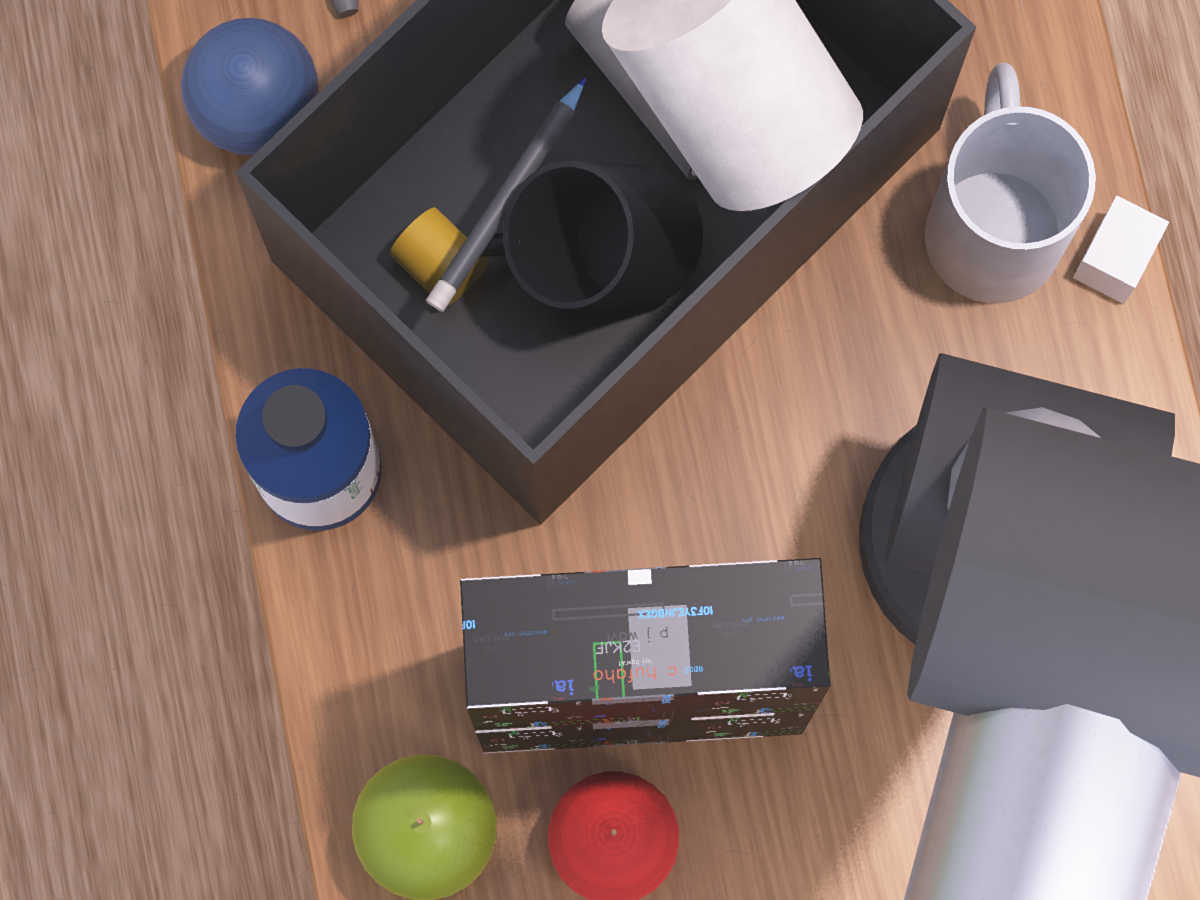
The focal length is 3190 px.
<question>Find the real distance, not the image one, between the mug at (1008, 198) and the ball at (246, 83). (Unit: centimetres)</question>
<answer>40 cm</answer>
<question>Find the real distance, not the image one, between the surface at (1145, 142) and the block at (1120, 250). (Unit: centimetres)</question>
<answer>72 cm</answer>
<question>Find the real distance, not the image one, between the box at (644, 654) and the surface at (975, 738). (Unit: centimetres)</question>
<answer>38 cm</answer>
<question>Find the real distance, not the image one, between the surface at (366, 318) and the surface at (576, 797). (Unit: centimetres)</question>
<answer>26 cm</answer>
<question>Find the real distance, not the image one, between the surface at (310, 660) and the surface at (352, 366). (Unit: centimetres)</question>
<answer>16 cm</answer>
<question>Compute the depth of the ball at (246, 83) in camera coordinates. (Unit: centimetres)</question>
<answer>162 cm</answer>
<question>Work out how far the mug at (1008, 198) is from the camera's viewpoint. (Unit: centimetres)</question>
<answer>168 cm</answer>
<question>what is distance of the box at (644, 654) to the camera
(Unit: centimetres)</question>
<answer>143 cm</answer>
